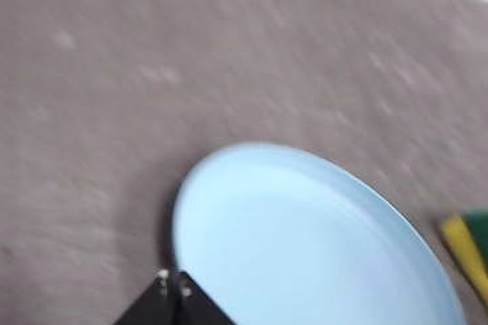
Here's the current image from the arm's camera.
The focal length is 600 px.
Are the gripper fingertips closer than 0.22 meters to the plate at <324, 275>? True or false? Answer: false
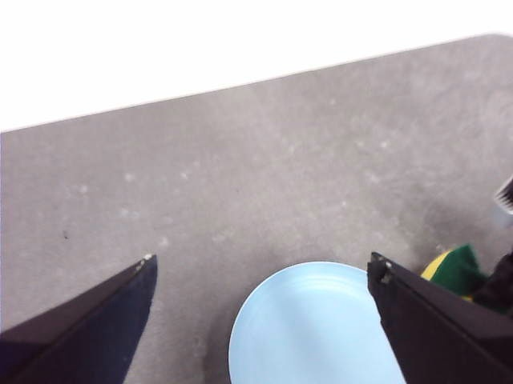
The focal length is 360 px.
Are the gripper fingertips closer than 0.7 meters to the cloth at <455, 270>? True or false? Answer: true
